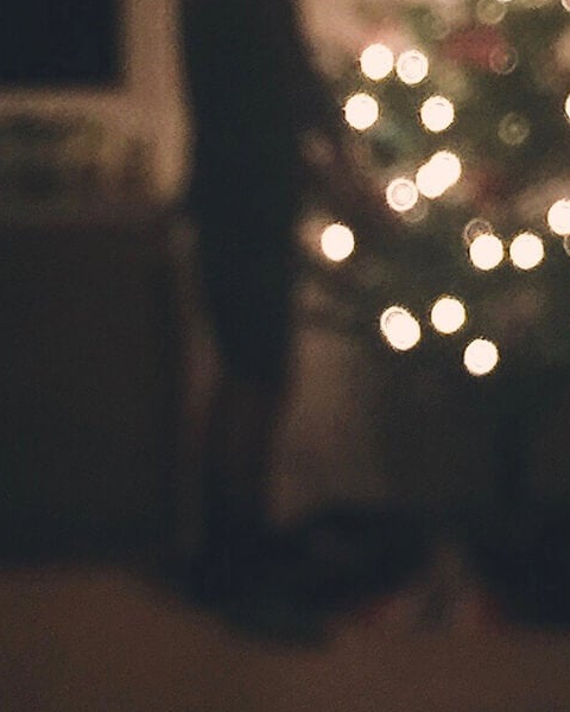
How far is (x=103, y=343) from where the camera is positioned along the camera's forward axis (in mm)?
4631

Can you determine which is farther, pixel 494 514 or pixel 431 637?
pixel 494 514

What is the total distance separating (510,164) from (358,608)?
0.94 m

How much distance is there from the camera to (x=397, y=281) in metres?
4.23

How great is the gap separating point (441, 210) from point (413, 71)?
298 millimetres

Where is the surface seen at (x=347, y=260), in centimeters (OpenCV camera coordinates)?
(13, -19, 430)

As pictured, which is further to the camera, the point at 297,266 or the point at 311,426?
the point at 311,426

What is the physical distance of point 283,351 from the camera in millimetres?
4098

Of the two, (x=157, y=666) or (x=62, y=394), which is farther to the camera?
(x=62, y=394)

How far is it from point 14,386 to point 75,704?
127 cm

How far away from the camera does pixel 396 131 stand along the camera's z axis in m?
4.30

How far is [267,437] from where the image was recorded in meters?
4.18

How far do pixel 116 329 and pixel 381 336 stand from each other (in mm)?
658

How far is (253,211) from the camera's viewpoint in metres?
4.03

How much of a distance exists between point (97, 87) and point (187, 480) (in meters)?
1.01

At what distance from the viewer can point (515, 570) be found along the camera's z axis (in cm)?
425

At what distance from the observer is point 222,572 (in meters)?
4.23

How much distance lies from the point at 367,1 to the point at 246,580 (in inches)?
49.2

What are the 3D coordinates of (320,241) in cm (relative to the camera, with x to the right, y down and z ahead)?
(7, -24, 454)

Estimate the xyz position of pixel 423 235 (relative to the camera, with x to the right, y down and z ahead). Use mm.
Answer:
(273, -238, 4224)

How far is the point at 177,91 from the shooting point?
5.02m
